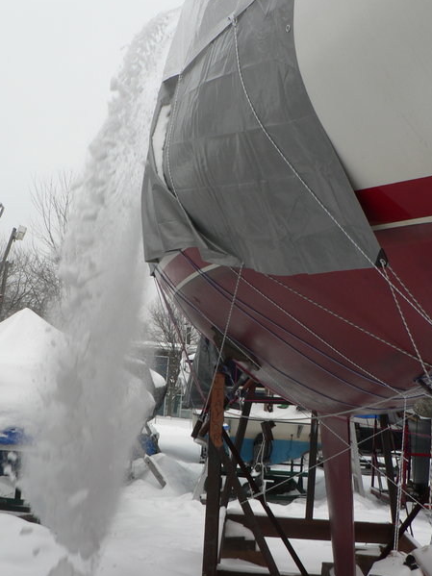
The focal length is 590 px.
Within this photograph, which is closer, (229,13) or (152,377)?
(229,13)

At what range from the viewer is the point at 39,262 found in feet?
96.8

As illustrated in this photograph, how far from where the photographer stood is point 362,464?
1474cm

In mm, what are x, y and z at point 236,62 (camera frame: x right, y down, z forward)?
(92, -1015, 2625)

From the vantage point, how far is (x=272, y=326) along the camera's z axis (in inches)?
141

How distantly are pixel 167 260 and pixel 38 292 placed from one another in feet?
93.6

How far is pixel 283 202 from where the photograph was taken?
250cm

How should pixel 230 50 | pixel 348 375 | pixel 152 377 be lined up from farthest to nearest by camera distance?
pixel 152 377, pixel 348 375, pixel 230 50

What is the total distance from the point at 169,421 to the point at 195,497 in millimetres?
17114

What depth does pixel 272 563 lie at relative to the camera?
152 inches

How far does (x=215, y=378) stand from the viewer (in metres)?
4.17

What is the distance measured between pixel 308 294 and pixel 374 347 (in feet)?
1.54

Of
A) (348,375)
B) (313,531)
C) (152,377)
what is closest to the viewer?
(348,375)

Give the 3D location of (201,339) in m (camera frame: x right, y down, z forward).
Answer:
(-0.15, 0.52, 6.04)

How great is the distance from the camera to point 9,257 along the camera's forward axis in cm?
3092

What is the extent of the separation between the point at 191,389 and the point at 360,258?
21.9 feet

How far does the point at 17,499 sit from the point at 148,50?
228 inches

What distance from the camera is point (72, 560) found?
5205 millimetres

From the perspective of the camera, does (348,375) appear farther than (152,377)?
No

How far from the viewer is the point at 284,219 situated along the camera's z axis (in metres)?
2.53

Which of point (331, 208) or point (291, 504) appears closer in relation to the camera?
point (331, 208)

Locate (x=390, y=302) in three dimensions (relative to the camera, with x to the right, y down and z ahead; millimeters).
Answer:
(809, 65, 2779)

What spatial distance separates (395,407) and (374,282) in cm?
216
